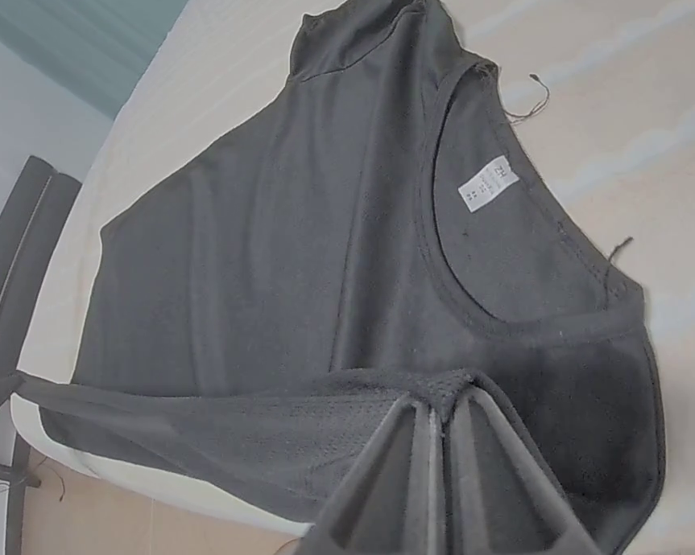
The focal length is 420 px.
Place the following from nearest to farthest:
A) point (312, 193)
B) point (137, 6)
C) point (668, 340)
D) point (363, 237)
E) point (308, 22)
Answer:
point (668, 340)
point (363, 237)
point (312, 193)
point (308, 22)
point (137, 6)

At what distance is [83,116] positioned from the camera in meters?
2.295

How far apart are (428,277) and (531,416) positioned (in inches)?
3.40

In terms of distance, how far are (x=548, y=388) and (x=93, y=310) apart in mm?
580

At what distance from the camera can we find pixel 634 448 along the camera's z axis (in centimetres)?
13.0

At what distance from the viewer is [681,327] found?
130mm

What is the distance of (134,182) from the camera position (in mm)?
666

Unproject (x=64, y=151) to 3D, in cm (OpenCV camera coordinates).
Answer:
(-169.2, -64.0, 219.9)

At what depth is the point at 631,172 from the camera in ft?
0.524

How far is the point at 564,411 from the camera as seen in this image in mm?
151

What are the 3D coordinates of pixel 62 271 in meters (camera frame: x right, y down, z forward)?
(-0.589, 0.013, 0.807)

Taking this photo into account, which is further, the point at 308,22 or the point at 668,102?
the point at 308,22

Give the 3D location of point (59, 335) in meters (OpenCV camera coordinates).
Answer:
(-0.484, 0.116, 0.661)

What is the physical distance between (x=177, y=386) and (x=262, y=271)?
0.124 metres

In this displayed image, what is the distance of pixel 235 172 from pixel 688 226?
37.7 cm

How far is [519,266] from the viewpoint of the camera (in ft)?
0.605

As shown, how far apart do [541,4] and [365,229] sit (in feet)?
0.654

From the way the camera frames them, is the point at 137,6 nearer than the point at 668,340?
No

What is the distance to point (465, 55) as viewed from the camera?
24.3 centimetres

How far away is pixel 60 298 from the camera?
28.99 inches

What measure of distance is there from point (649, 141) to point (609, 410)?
0.411 feet

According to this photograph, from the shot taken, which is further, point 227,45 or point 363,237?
point 227,45

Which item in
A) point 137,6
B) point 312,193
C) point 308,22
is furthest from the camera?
point 137,6
